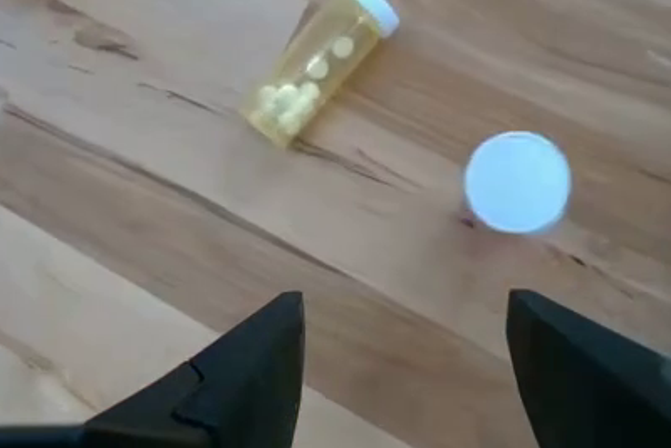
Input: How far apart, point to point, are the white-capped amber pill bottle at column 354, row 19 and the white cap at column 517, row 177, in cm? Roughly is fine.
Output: Best guess: 10 cm.
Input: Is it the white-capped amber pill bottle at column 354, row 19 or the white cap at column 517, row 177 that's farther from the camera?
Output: That's the white-capped amber pill bottle.
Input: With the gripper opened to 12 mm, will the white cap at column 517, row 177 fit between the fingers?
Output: No.
